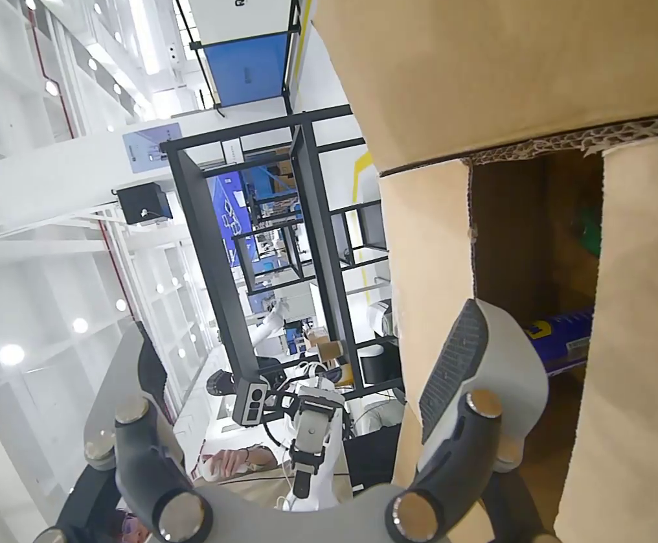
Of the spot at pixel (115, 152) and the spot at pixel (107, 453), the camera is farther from the spot at pixel (115, 152).
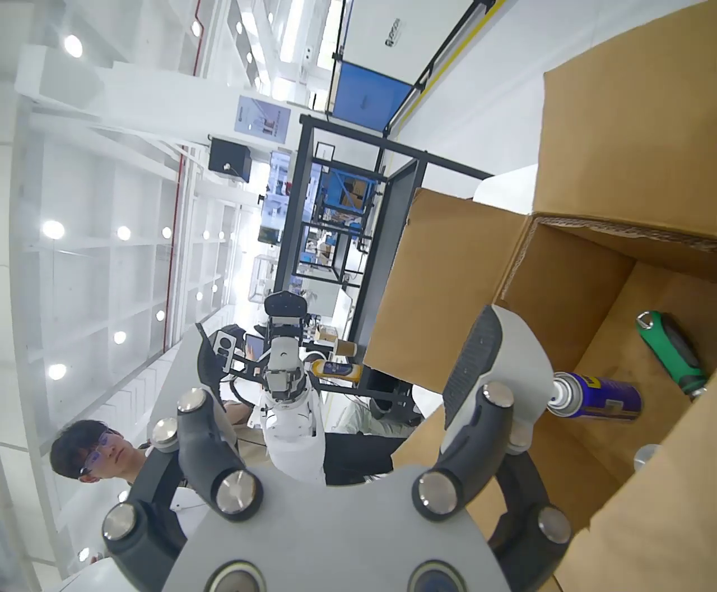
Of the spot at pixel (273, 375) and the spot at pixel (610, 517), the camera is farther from the spot at pixel (273, 375).
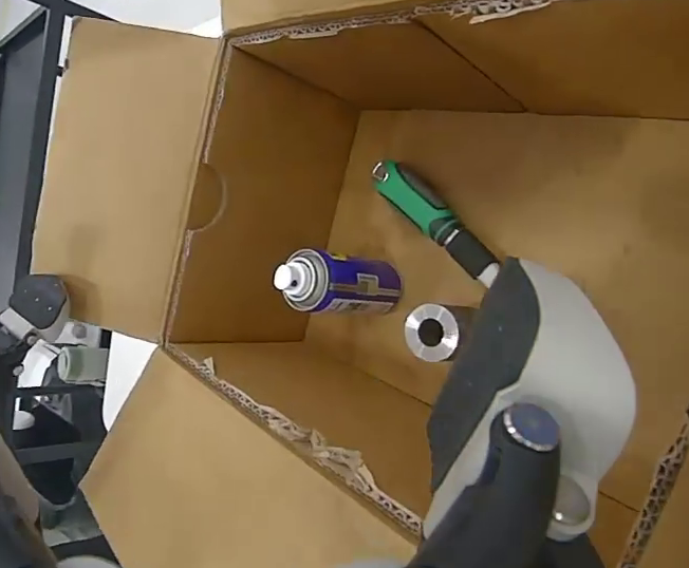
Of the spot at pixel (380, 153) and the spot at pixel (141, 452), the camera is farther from the spot at pixel (380, 153).
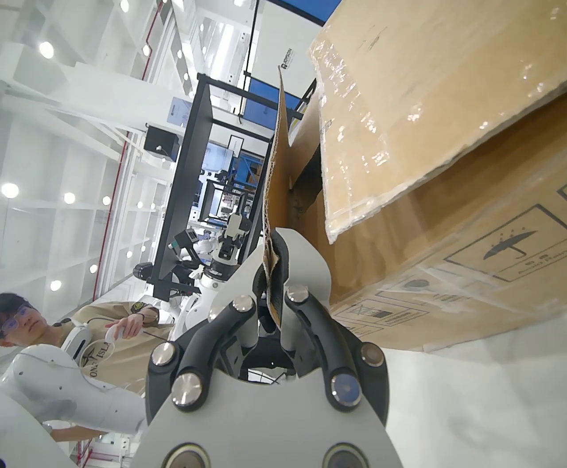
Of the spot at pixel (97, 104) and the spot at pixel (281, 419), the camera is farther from the spot at pixel (97, 104).
